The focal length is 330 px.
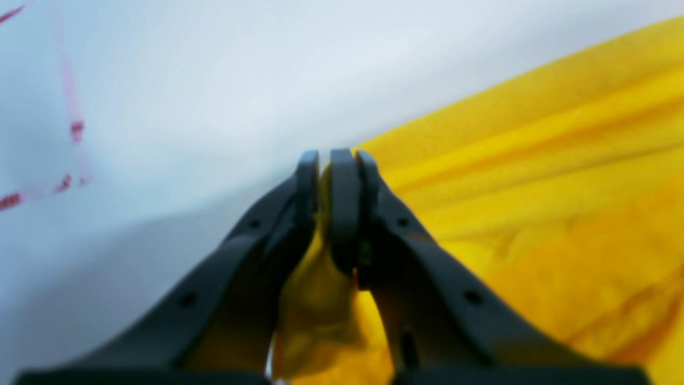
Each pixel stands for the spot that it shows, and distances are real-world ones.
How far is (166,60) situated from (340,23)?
121 millimetres

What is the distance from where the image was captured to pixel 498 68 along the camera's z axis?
199 mm

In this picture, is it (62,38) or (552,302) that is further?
(62,38)

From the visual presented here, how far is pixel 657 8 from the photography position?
19.3 centimetres

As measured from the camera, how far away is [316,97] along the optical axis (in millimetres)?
212

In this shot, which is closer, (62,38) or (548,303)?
(548,303)

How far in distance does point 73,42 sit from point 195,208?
0.154 metres

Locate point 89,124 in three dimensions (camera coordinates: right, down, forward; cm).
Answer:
(-17.1, -4.6, 21.4)

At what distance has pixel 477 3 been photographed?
0.681 feet

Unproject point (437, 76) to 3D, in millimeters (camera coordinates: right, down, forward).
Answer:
(59, -72, 204)

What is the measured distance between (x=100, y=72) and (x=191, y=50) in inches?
2.57

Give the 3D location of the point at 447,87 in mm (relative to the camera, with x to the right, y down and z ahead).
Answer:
(65, -65, 201)

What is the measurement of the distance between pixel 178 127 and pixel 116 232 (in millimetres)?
77

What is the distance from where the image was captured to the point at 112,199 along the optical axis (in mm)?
205

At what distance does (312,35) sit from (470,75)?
0.105 m

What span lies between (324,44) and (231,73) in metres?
0.065

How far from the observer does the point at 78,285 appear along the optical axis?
19.6 cm

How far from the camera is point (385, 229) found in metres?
0.088

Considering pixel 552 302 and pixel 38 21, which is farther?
pixel 38 21

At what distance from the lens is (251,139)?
0.210m

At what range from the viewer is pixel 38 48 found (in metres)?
0.224
